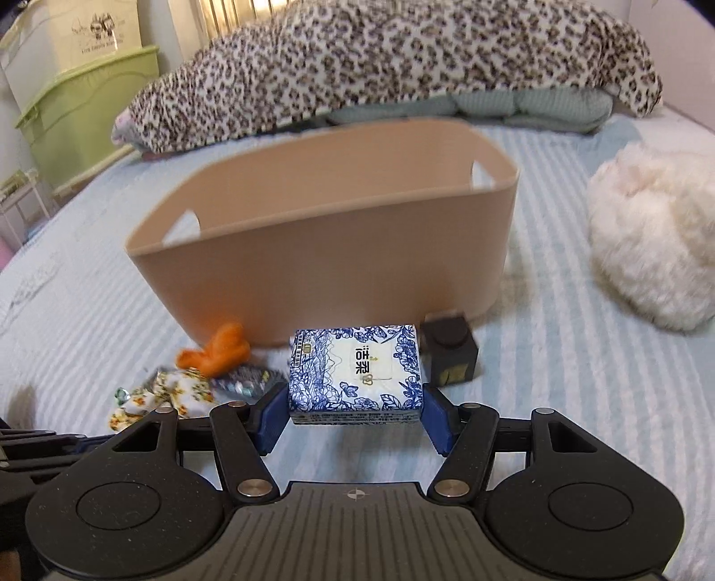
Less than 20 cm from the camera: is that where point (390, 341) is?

Yep.

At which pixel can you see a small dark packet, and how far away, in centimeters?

(248, 380), 21.6 cm

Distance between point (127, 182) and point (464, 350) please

97.1 cm.

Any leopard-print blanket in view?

Yep.

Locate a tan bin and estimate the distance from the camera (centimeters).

(340, 264), 19.5 cm

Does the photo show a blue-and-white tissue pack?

Yep.

